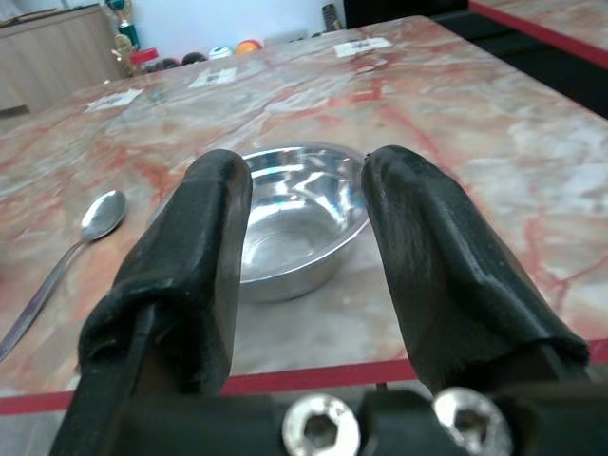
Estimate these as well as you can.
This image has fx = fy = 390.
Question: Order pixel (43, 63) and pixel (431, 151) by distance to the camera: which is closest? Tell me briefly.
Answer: Comparing pixel (43, 63) with pixel (431, 151), the nearer to the camera is pixel (431, 151).

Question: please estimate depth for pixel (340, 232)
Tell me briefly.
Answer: The range from the camera to pixel (340, 232) is 25.5 cm.

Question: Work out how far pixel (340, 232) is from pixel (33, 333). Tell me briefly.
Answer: In the real scene, pixel (340, 232) and pixel (33, 333) are separated by 21.4 cm, point to point.

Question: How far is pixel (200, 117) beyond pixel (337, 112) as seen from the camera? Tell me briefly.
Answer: From the camera, pixel (200, 117) is more distant than pixel (337, 112) by 9.6 cm.

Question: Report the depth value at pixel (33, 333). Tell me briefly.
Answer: Pixel (33, 333) lies at roughly 25.0 cm from the camera.

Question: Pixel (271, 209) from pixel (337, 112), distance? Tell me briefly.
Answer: The estimated distance from pixel (337, 112) to pixel (271, 209) is 23.0 cm.

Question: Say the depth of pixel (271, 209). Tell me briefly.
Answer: The distance between the lens and pixel (271, 209) is 28.5 cm.

